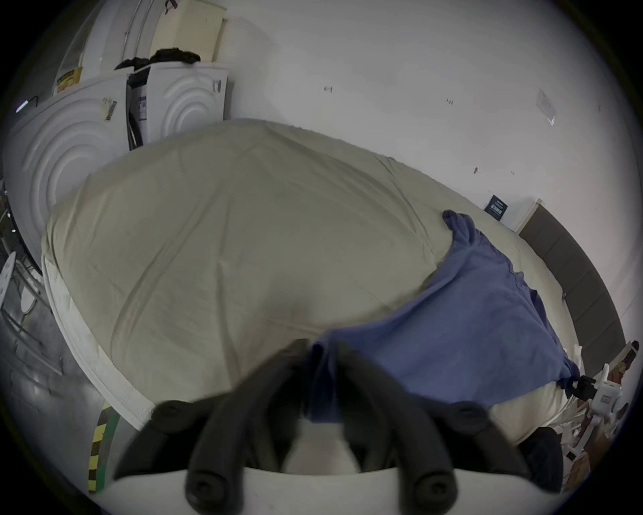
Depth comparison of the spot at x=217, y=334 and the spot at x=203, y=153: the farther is the spot at x=203, y=153.
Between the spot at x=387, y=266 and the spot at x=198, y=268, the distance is 0.239 m.
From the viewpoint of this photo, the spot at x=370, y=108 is 0.800 m away.
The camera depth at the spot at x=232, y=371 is 0.130 m.
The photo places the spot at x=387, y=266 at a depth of 0.251 m.
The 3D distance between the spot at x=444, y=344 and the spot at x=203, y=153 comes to 0.602 m.
